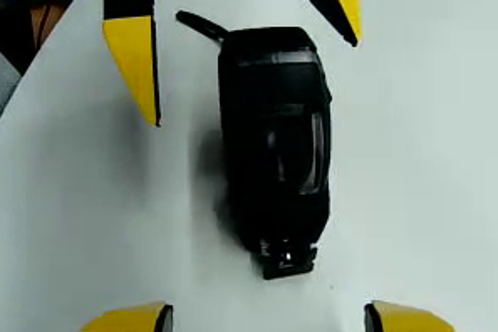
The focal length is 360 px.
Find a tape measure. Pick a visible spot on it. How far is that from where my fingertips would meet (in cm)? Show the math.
Where the fingertips would meet: at (266, 303), depth ≈ 12.5 cm
Tape measure: at (275, 138), depth ≈ 13.5 cm
Forward = object depth − fingertip depth = 13.5 − 12.5 = 1.0 cm
Right of the fingertips ≈ 0.3 cm
Down from the fingertips ≈ -6.3 cm
Straight-line distance = √(forward² + right² + down²) = √(1.0² + 0.3² + (-6.3)²) = 6.4 cm
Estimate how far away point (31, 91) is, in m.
0.268
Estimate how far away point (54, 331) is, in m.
0.136
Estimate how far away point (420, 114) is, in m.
0.231
